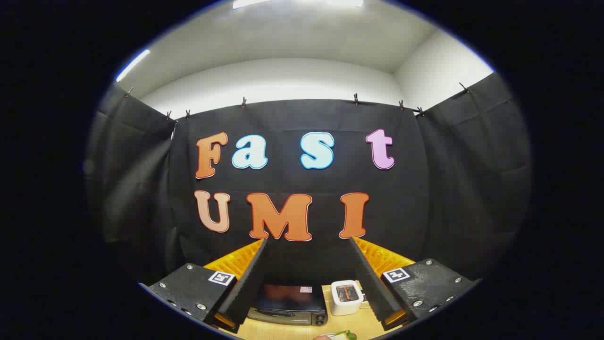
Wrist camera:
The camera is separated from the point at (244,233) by 75 cm.
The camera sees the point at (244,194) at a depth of 78 cm.
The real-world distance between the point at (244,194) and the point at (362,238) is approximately 68 cm.
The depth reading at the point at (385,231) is 73 cm.
